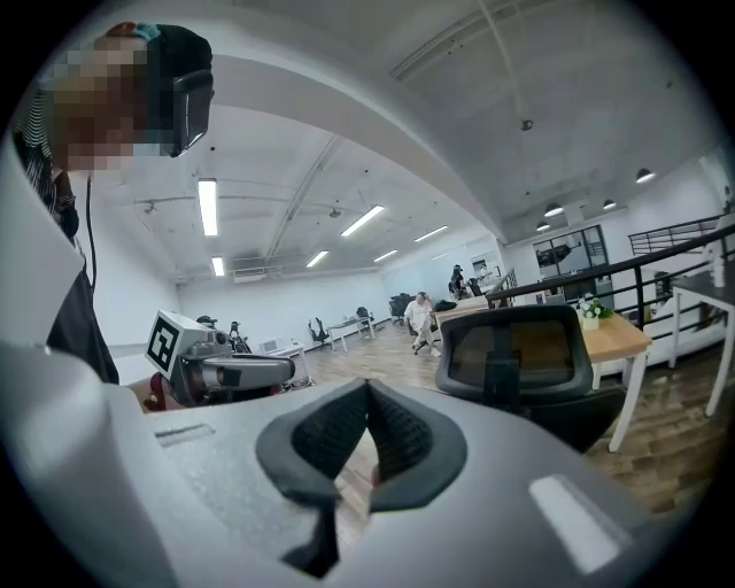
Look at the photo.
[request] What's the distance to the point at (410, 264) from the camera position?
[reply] 628 cm.
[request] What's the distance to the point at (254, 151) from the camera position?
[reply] 160 cm.
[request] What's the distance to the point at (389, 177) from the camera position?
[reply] 322 cm.
